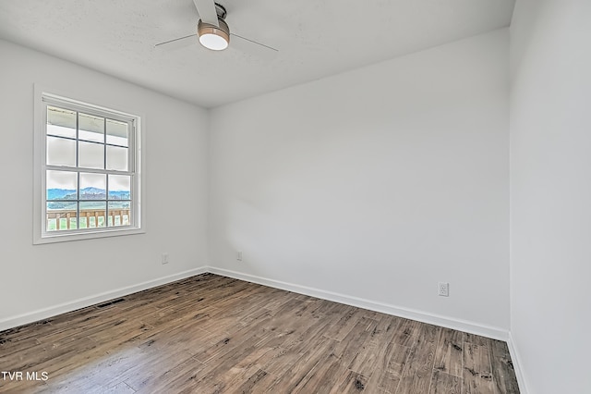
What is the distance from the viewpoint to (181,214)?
397cm

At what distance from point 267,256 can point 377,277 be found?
1.49 m

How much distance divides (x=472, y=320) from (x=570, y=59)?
2.14 metres

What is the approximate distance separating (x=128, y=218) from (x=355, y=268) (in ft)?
9.44

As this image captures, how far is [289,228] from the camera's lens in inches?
137

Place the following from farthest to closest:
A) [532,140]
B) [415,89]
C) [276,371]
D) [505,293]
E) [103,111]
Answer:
[103,111], [415,89], [505,293], [276,371], [532,140]

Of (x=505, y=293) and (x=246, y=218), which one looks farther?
(x=246, y=218)

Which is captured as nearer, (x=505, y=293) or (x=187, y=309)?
(x=505, y=293)

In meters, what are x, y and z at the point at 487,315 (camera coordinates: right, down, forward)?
(1.63, 1.01, 2.29)

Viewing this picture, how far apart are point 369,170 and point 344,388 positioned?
6.42 feet

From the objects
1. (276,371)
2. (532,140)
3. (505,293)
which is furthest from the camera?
(505,293)

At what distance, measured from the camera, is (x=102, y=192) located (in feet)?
10.5

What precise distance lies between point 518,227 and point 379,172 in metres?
1.23

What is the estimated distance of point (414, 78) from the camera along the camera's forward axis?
8.64ft

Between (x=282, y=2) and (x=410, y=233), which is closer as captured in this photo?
(x=282, y=2)

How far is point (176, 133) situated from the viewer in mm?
3889

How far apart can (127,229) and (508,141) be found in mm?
4085

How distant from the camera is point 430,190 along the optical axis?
2547mm

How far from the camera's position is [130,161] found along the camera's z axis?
3.47m

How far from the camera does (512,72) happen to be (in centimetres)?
212

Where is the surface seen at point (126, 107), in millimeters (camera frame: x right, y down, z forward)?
(-2067, -1093, 3309)

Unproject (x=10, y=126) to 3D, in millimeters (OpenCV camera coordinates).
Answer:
(-2599, -645, 2461)

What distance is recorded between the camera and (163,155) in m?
3.73
